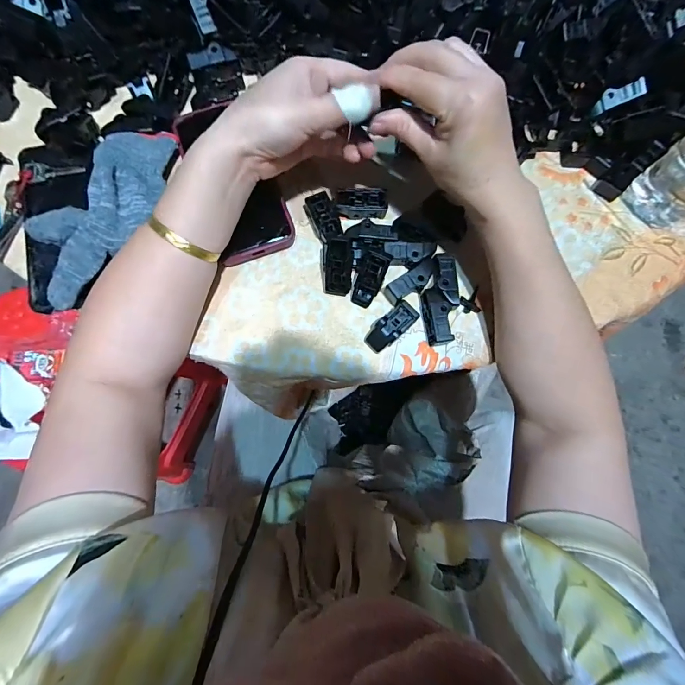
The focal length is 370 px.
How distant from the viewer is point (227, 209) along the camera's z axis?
0.897ft

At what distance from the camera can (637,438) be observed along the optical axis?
46.36 inches

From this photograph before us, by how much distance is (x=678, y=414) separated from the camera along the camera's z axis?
1.144 metres

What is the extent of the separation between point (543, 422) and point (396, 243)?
194mm

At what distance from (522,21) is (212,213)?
0.348 meters

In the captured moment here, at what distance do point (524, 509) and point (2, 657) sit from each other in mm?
304

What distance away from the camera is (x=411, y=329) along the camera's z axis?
333 mm

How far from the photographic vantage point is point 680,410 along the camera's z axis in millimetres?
1148

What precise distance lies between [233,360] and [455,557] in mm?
249

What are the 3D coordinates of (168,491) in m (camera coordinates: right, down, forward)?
(-0.494, 0.422, 1.040)

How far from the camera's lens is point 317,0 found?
349 millimetres

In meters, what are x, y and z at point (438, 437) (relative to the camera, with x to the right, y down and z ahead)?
(0.166, 0.164, 0.631)

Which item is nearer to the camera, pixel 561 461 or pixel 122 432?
pixel 122 432

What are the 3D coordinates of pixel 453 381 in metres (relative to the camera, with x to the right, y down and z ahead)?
(0.184, 0.065, 0.607)

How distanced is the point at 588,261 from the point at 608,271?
0.021m

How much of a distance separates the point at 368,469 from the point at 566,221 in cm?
42.1

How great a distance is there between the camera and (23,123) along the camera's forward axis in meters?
0.369

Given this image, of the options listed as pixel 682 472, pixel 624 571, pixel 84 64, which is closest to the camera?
pixel 624 571

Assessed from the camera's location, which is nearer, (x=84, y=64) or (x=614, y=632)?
(x=614, y=632)

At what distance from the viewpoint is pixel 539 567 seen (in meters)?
0.230

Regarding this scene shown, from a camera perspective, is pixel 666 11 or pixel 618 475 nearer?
pixel 618 475

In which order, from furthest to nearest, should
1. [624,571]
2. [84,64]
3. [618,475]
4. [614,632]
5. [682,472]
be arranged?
[682,472] > [84,64] > [618,475] > [624,571] > [614,632]

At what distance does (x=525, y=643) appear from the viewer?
0.206 meters
